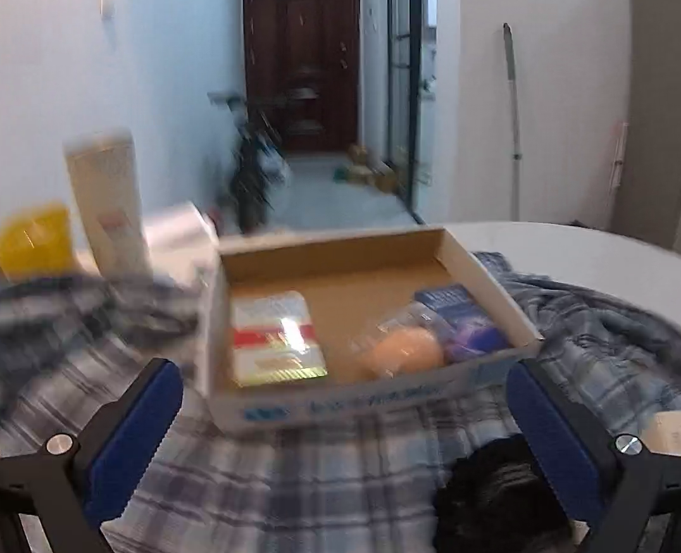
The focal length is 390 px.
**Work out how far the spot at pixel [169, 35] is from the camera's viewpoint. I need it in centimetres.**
147.3 centimetres

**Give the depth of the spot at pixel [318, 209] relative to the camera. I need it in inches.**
107.9 inches

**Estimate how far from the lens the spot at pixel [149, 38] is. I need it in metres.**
1.268 metres

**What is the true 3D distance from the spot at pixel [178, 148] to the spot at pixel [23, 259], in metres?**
1.689 metres

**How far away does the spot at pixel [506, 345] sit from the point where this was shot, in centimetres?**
27.8 centimetres

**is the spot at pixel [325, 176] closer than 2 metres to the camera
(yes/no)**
no

